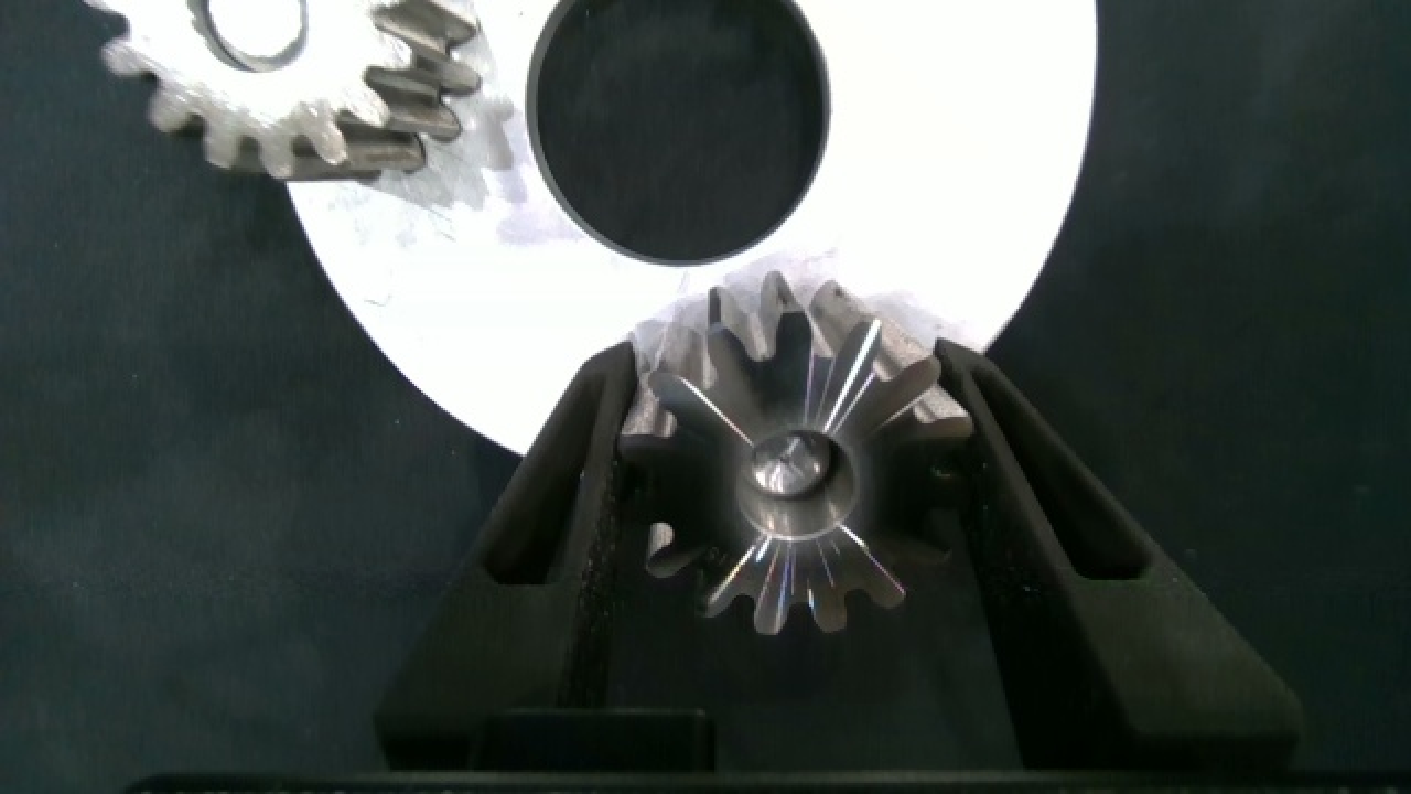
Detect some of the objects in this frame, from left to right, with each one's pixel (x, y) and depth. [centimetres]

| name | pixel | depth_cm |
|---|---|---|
| metal spur gear | [770, 437] | 9.6 |
| white ring disc | [942, 186] | 11.9 |

